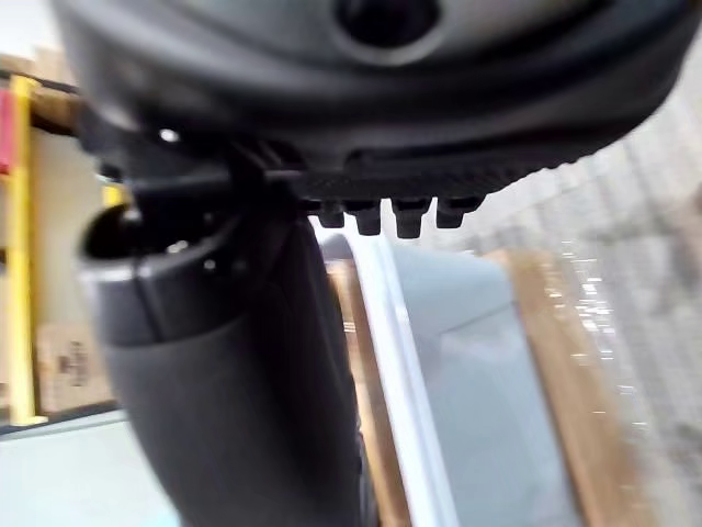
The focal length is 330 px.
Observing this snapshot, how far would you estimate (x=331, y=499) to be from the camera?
7.3 cm

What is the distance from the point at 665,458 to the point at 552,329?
0.856 feet

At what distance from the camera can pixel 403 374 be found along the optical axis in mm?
306

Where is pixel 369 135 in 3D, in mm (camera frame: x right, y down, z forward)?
(2, -22, 53)

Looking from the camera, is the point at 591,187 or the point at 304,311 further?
the point at 591,187

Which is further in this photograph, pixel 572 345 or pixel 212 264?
pixel 572 345

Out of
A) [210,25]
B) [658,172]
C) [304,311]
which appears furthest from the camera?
[658,172]

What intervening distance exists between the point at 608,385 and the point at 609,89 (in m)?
0.729

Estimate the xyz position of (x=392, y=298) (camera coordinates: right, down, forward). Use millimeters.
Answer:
(33, 27, 317)

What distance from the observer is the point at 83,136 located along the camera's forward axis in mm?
54

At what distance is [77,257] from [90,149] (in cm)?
1.8

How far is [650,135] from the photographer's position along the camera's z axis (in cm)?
52.5

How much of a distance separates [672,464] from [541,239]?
0.429 meters

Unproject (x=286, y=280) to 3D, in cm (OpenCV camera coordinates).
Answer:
(-1.3, 0.2, 6.1)

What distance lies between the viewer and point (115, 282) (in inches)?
1.88

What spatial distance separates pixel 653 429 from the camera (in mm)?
550

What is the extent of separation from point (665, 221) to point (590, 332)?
220 millimetres

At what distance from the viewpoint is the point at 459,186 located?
0.072m

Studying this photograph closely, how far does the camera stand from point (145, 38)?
4.2cm

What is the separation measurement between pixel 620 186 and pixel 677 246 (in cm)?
12.8

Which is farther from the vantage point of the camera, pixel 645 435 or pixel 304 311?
pixel 645 435

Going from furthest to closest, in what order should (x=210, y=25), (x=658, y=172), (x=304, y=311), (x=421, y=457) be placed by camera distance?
(x=658, y=172)
(x=421, y=457)
(x=304, y=311)
(x=210, y=25)

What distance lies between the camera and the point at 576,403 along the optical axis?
0.617 metres
